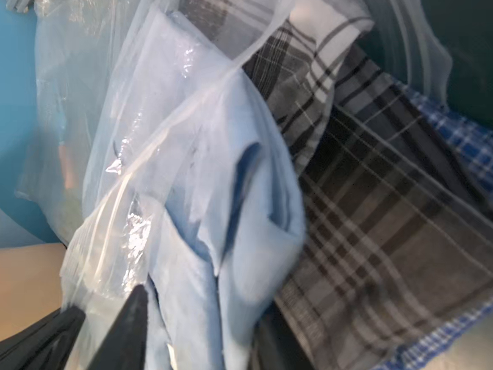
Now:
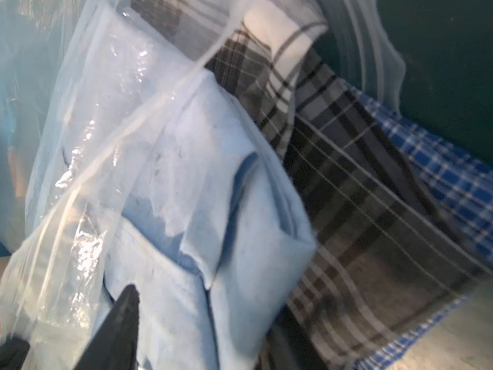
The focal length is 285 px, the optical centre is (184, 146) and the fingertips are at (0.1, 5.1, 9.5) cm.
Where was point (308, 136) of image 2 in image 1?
[352, 129]
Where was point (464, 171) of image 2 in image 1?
out of view
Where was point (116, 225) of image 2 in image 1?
[157, 210]
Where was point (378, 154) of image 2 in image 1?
[424, 146]
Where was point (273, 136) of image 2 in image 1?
[306, 127]
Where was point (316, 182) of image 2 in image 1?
[359, 173]
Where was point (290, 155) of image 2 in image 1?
[333, 147]
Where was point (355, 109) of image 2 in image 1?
[400, 102]
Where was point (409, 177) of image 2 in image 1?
[457, 169]
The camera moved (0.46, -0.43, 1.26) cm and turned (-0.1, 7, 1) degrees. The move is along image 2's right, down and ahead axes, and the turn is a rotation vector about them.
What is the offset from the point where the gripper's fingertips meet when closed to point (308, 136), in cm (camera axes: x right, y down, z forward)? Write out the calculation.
Same point in image 1: (352, 129)
Lens distortion: small
Corrected for the turn = (352, 129) rotated by (0.1, -7, -1) degrees = (308, 127)
Parallax in y = 127 - 136 = -9 px, too small to triangulate
Depth by eye ≈ 12.6 cm
Right of the camera = (x - centre x) * depth / focal length = (308 - 184) * 12.6 / 285 = 5.5 cm
Down from the camera = (y - centre y) * depth / focal length = (136 - 146) * 12.6 / 285 = -0.4 cm
From the fingertips = (right, down, depth) - fingertips = (5.5, -0.4, 12.6) - (0.1, 5.1, 9.5) = (5.4, -5.5, 3.1) cm
Between the fingers? no
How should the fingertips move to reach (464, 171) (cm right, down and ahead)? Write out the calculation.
Same point in image 1: out of view, so can't triangulate
Depth by eye ≈ 10.3 cm
Right of the camera = (x - centre x) * depth / focal length = (464 - 184) * 10.3 / 285 = 10.1 cm
Down from the camera = (y - centre y) * depth / focal length = (171 - 146) * 10.3 / 285 = 0.9 cm
From the fingertips = (right, down, depth) - fingertips = (10.1, 0.9, 10.3) - (0.1, 5.1, 9.5) = (10.0, -4.2, 0.8) cm
Between the fingers? no
